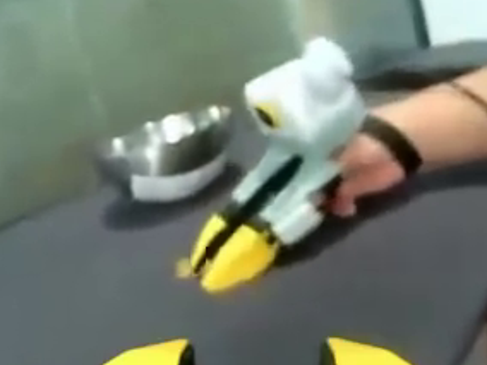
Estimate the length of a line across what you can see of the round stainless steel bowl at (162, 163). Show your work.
Real size ≈ 15.7 cm
Edges: (106, 179), (229, 139)
Apparent size = √((229 − 106)² + (179 − 139)²) = 129 px
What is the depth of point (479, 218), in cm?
25.1
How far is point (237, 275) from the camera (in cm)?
26.5
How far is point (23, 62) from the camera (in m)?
0.594
